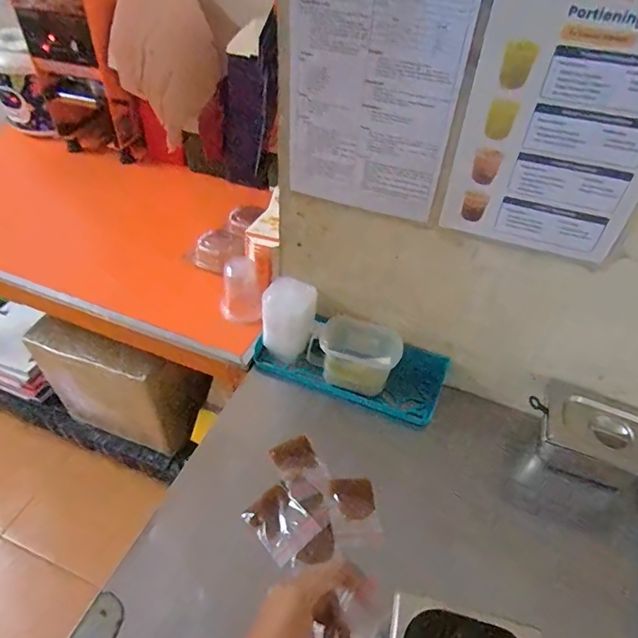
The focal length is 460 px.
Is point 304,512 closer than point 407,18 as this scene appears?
No

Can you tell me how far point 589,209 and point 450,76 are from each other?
0.23m

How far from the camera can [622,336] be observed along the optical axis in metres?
0.64

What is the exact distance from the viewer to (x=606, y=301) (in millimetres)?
615

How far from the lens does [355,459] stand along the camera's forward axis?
2.682 ft

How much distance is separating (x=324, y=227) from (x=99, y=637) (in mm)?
606

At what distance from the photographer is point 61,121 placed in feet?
4.29

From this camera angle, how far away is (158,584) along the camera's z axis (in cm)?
58.7

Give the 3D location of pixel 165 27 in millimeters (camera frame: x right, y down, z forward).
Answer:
(-339, -645, 1023)

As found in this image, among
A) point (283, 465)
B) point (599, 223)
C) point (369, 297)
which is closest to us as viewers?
point (599, 223)

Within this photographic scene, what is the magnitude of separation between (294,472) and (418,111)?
518 millimetres

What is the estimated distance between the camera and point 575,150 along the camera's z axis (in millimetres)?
513

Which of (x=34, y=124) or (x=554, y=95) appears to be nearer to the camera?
(x=554, y=95)

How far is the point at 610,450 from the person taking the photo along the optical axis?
67.9cm

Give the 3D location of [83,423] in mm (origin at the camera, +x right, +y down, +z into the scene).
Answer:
(-729, 324, 1436)

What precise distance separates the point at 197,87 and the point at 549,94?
104.0cm

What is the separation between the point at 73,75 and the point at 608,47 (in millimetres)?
1287

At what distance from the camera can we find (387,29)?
1.656 ft

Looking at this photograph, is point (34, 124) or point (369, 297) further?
point (34, 124)

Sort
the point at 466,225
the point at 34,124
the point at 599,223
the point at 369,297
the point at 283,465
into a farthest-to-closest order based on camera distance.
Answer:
1. the point at 34,124
2. the point at 369,297
3. the point at 283,465
4. the point at 466,225
5. the point at 599,223

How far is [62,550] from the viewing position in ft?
4.65

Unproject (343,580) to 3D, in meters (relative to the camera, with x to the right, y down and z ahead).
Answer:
(0.021, 0.229, 0.407)

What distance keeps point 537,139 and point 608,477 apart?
0.52m
